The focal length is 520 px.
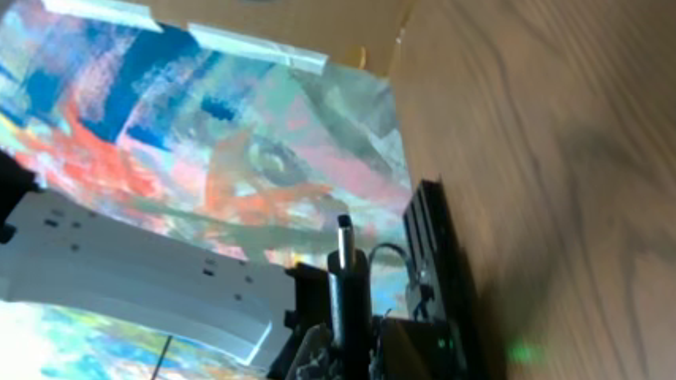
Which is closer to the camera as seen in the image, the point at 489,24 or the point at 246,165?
the point at 489,24

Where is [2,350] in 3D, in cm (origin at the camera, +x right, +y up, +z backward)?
(-98.0, -46.8, -150.6)

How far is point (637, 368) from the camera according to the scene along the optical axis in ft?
0.890

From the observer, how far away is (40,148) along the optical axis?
990 millimetres

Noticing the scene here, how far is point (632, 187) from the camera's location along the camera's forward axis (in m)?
0.295

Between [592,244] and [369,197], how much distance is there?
0.785m

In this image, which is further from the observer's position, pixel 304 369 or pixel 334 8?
pixel 334 8

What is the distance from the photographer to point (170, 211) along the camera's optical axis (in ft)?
3.652

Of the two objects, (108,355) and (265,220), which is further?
(108,355)

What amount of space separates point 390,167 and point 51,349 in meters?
1.172

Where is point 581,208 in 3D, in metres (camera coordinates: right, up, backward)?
(0.160, -0.012, -0.336)

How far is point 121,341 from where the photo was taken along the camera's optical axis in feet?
4.931

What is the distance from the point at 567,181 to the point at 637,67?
0.284 ft

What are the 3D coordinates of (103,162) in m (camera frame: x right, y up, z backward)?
(-0.465, 0.056, -1.017)

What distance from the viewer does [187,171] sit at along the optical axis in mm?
1043

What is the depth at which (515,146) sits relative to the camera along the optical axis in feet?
1.405

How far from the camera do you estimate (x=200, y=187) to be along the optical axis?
1073 mm

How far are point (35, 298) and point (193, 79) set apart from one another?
65.2 centimetres

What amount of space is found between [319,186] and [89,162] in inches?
18.11

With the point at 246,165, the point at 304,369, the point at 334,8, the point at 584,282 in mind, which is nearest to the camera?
the point at 304,369

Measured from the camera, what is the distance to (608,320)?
11.69 inches

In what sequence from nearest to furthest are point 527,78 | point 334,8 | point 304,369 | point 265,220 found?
point 304,369, point 527,78, point 334,8, point 265,220
